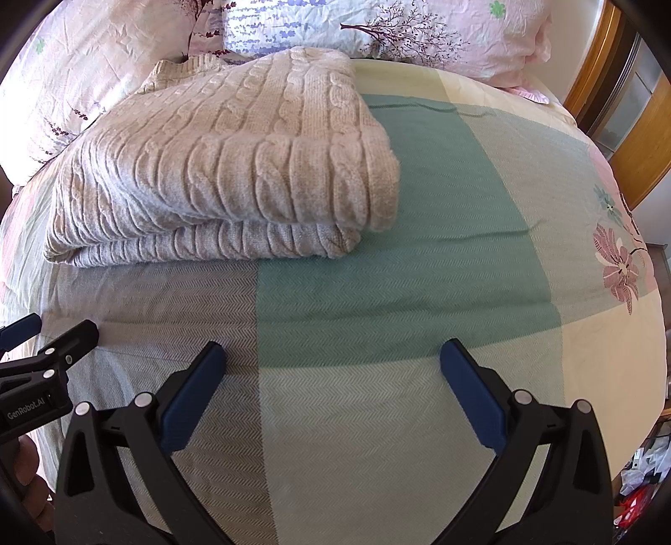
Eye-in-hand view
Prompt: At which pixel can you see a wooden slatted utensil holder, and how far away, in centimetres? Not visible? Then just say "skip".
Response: skip

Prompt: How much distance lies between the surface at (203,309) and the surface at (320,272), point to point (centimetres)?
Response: 6.0

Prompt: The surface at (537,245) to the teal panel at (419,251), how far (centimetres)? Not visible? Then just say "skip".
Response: 9.0

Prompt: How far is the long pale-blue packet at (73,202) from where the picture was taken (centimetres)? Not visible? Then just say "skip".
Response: skip

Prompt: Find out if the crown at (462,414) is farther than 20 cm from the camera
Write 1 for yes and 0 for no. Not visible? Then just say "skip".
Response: skip

